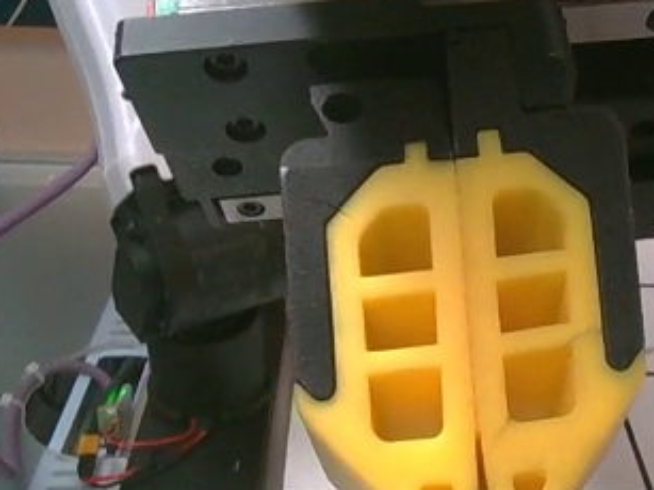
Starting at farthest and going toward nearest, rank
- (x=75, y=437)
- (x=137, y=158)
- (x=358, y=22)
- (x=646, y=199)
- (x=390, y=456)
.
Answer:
(x=75, y=437) → (x=137, y=158) → (x=646, y=199) → (x=358, y=22) → (x=390, y=456)

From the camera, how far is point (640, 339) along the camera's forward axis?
0.387 ft

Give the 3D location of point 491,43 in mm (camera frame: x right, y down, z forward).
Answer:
(26, -32, 132)

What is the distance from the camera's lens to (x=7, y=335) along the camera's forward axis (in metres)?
0.56

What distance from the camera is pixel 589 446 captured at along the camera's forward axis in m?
0.12

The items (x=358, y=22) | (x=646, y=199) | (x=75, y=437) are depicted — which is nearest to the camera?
(x=358, y=22)

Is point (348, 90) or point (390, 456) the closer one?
point (390, 456)

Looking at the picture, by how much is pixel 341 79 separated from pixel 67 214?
0.58 meters

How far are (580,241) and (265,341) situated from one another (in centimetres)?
35.9

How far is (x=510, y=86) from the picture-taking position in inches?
5.10

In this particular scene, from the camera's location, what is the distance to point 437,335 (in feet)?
0.39

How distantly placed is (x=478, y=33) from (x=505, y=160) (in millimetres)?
22

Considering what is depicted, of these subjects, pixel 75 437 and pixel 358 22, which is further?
pixel 75 437

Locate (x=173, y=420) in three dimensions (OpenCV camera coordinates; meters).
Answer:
(-0.082, 0.096, 0.467)

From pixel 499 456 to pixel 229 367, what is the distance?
0.34m

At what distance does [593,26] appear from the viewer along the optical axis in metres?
0.14

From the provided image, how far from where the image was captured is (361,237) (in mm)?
126

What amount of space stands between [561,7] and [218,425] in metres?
0.36

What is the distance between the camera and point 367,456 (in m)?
0.12

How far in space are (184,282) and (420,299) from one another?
0.940 ft

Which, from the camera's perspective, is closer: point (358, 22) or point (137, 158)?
point (358, 22)

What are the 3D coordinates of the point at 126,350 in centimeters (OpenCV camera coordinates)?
(-12.3, 6.7, 54.1)

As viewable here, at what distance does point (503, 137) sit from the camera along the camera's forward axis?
127 mm
